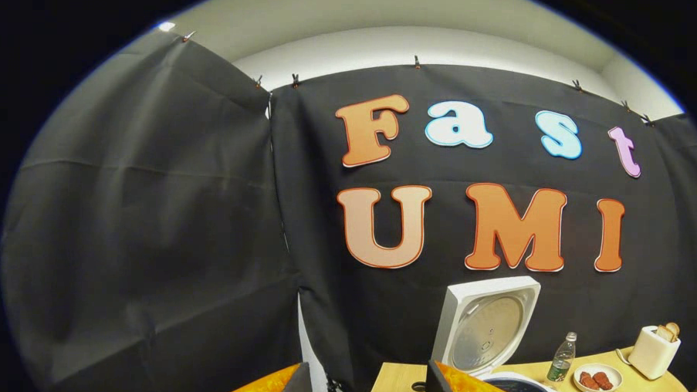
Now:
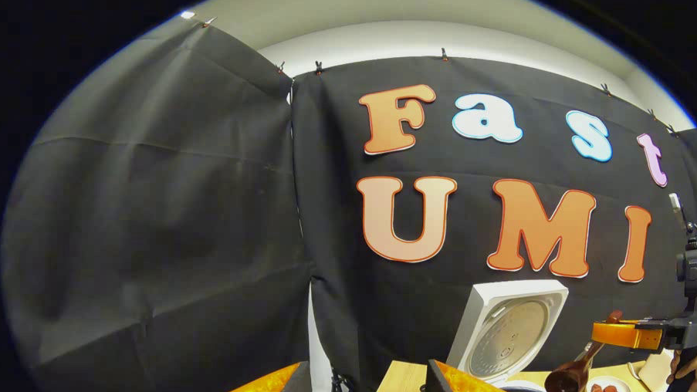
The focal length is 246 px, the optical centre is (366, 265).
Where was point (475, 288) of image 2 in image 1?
[450, 289]
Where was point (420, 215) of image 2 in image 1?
[398, 223]
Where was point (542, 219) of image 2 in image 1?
[514, 219]
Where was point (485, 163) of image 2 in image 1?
[459, 169]
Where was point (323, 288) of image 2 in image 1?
[311, 297]
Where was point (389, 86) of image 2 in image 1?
[364, 97]
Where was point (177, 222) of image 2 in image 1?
[171, 242]
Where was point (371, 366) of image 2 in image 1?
[365, 370]
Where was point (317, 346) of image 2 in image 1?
[310, 354]
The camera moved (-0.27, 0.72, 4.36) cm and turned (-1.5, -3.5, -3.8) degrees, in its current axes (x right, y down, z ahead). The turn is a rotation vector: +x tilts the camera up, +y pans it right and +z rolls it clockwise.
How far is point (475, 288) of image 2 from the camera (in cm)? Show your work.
Match in image 1: (450, 289)
Lens distortion: too large to triangulate
Depth by eye: about 33.3 cm
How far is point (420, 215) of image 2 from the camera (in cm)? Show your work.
Match in image 1: (398, 223)
Lens distortion: too large to triangulate
Depth by eye: about 75.3 cm
